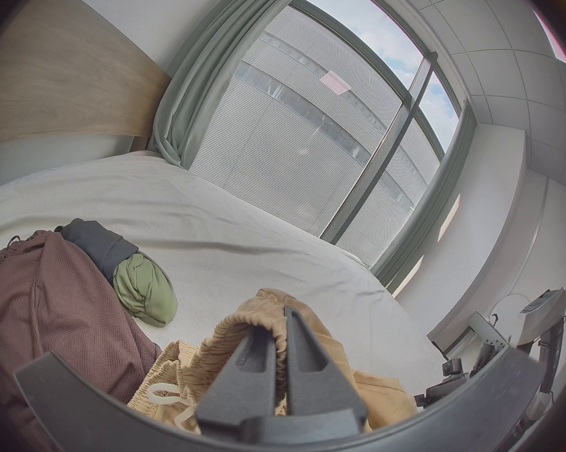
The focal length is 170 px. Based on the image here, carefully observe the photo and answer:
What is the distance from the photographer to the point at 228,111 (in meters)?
0.963

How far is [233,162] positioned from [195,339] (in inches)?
44.28

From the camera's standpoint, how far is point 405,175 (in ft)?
4.592

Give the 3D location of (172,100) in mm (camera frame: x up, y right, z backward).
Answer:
(698, -608, -660)

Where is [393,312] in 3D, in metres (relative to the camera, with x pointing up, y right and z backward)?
(-0.504, 0.644, -0.794)

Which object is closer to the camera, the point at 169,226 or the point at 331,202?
the point at 169,226

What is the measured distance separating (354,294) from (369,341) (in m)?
0.283

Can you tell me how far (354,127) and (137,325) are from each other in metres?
1.659

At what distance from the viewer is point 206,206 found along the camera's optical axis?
65.7 cm

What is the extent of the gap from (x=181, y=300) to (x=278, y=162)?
3.715 ft

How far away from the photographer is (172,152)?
82.9cm

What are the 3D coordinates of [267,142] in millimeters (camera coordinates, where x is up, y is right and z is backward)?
(608, -113, -1117)

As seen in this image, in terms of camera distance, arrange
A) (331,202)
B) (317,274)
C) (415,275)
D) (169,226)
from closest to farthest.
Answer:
(169,226)
(317,274)
(331,202)
(415,275)

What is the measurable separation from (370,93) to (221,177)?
146.3 centimetres

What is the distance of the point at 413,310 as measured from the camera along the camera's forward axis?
1.445 metres

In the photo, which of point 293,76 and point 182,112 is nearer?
point 182,112

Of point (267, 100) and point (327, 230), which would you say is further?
point (327, 230)

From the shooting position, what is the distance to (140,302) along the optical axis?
0.189 meters

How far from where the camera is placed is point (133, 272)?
202 millimetres

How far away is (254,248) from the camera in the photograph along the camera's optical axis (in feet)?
1.941

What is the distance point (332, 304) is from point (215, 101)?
1.213m

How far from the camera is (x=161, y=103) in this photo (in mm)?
639

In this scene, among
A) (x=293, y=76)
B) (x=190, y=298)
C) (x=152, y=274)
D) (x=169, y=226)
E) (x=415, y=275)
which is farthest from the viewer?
(x=415, y=275)
